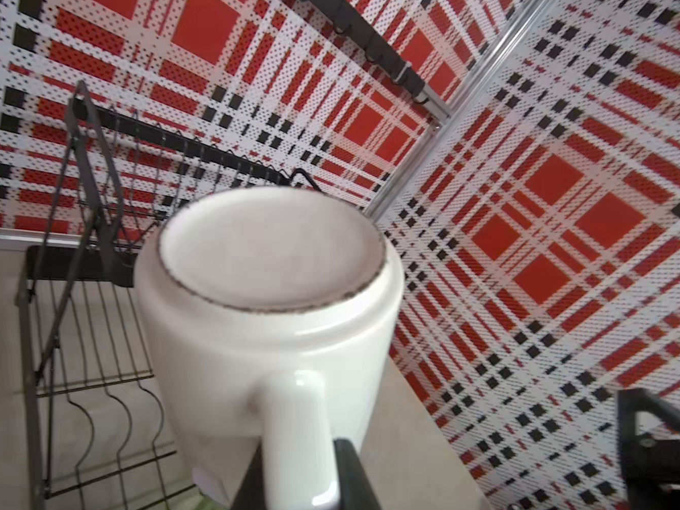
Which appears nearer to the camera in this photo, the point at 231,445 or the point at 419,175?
the point at 231,445

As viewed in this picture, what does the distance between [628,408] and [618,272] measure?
20.41 inches

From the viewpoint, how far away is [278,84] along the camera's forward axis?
21.68 inches

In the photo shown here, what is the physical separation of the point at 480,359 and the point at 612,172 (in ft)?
1.31

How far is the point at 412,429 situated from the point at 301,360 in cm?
68.9

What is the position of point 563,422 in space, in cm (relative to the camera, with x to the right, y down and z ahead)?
(40.7, 28.9, 67.5)

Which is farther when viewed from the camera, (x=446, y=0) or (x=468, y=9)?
(x=468, y=9)

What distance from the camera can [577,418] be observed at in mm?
665

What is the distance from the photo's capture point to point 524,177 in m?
0.74

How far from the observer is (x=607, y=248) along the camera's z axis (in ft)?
2.16

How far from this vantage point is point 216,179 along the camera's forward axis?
0.60 m

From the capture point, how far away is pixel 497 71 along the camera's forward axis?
781 mm

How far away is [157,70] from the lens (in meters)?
0.44

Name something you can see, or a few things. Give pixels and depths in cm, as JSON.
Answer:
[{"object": "handle", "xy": [297, 455], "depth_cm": 6.8}]

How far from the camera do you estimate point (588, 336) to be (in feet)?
2.18

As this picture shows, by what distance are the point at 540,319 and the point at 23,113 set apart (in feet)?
2.89

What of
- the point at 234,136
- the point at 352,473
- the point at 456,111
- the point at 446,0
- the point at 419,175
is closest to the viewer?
the point at 352,473

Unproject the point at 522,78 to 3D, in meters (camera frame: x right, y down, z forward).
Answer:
(0.368, -0.337, 0.759)
